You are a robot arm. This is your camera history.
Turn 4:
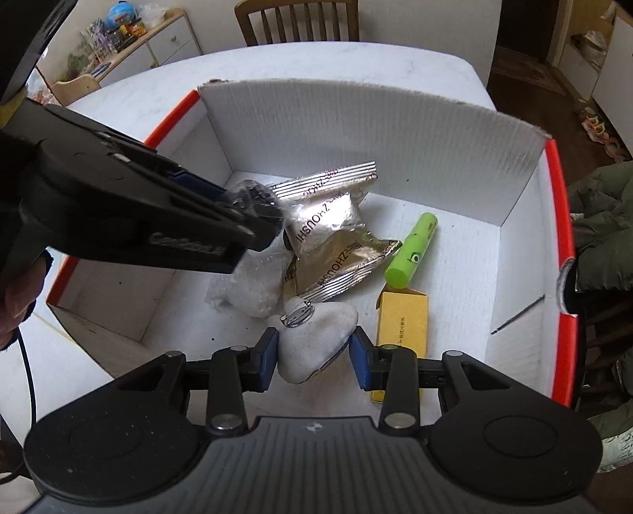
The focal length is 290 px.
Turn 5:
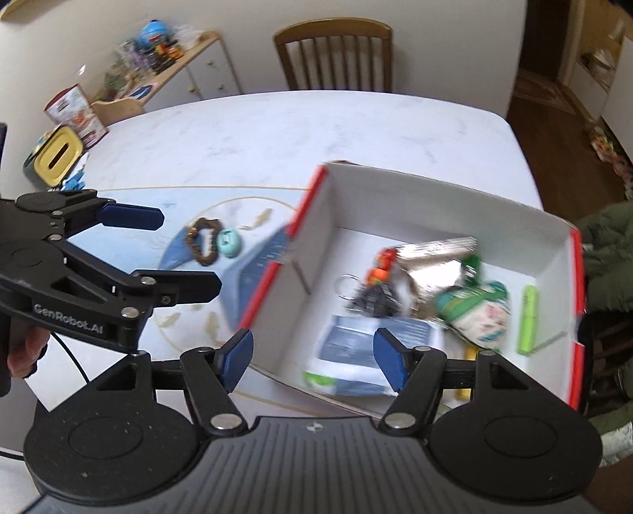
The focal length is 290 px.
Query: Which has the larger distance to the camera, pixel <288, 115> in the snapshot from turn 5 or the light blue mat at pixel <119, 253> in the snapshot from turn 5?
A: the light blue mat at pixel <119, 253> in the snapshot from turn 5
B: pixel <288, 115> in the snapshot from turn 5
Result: B: pixel <288, 115> in the snapshot from turn 5
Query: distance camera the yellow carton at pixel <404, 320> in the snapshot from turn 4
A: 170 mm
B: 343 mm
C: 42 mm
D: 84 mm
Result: A: 170 mm
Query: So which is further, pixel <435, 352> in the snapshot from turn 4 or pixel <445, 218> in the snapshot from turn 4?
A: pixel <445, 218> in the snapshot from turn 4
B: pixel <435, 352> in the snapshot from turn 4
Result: A: pixel <445, 218> in the snapshot from turn 4
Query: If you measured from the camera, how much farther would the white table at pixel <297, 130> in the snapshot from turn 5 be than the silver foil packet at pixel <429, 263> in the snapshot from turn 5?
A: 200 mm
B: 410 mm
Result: A: 200 mm
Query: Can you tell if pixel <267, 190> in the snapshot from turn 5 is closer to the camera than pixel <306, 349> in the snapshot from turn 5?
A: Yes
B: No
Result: B: No
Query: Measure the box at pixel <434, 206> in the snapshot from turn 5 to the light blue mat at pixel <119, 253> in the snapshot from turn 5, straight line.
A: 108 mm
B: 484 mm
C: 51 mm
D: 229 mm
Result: B: 484 mm
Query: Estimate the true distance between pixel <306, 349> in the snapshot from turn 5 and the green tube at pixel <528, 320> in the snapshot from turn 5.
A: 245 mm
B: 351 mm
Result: A: 245 mm
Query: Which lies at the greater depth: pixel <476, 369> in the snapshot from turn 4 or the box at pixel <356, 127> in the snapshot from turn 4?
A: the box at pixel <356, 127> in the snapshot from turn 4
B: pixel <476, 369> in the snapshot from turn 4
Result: A: the box at pixel <356, 127> in the snapshot from turn 4
